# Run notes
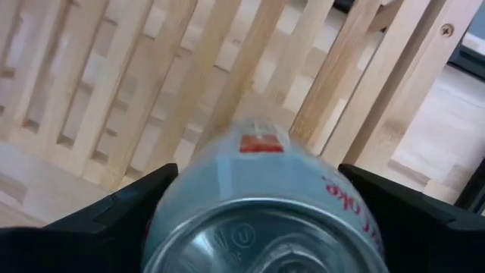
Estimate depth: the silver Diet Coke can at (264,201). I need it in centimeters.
Approximately 5.9 centimetres

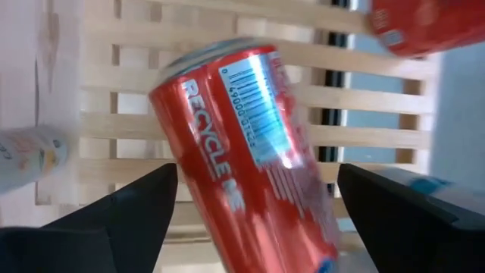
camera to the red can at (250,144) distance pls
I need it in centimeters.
Approximately 9.0 centimetres

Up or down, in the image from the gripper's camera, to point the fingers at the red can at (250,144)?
Up

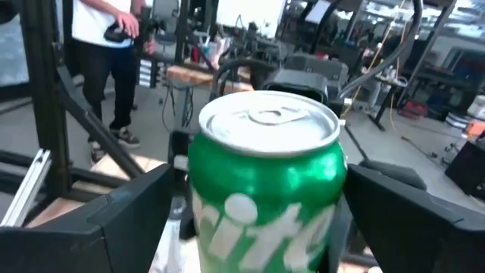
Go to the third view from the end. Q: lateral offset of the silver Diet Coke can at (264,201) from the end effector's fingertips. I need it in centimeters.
Left 0.5 centimetres

